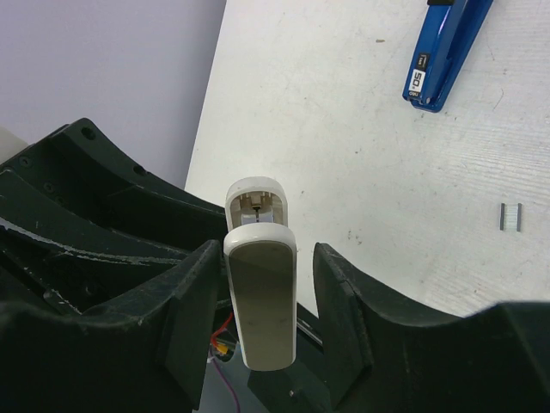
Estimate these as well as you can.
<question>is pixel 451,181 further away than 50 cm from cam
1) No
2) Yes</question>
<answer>1</answer>
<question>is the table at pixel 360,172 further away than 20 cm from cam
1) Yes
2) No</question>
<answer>1</answer>
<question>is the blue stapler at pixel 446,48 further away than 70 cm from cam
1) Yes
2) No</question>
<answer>2</answer>
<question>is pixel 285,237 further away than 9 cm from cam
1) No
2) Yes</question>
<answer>2</answer>
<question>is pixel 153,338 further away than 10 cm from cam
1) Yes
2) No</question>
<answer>2</answer>
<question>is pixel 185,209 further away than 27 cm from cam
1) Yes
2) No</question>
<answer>2</answer>
